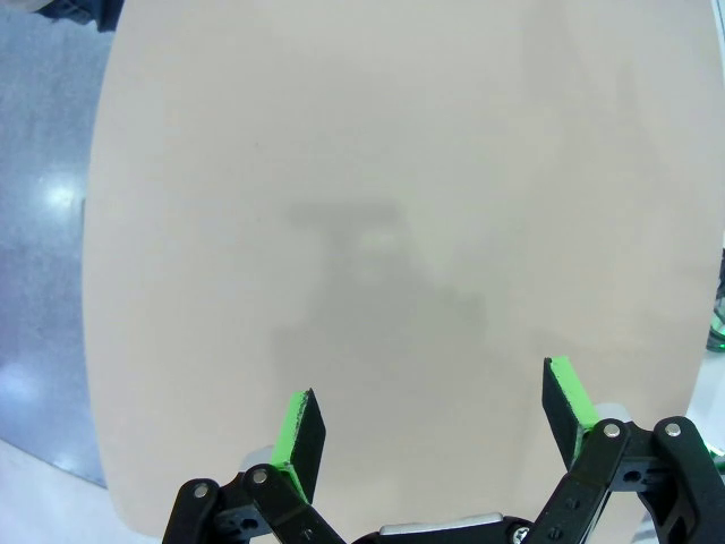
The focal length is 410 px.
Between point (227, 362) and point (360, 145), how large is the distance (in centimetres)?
20.1

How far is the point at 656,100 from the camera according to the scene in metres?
0.279

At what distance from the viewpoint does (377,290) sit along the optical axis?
0.309 metres

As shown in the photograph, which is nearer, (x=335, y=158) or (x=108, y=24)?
(x=335, y=158)

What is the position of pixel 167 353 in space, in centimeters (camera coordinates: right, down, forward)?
(-16.8, 6.3, 32.1)

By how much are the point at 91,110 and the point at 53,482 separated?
170.1 centimetres

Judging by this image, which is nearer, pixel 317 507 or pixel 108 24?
pixel 317 507

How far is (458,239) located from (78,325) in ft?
5.032

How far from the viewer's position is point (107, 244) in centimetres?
30.9

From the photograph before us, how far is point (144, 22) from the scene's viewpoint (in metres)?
0.280

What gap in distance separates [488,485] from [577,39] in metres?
0.402

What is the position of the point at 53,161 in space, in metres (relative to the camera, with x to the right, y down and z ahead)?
(-1.180, -0.446, 1.203)

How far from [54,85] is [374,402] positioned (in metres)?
1.717

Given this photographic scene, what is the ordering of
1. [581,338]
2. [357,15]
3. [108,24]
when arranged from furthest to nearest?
[108,24] → [581,338] → [357,15]

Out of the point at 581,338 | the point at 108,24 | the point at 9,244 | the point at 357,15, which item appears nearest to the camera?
the point at 357,15

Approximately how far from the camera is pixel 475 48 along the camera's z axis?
0.919ft

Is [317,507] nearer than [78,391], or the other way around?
[317,507]

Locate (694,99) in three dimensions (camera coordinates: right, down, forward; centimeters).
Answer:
(32.0, -17.3, 27.6)

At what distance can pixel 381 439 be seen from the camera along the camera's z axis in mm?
327

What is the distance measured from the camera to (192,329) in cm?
31.7

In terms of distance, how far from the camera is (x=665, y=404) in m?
0.318

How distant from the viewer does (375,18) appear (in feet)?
0.915

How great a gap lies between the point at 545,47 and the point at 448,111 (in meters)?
0.107
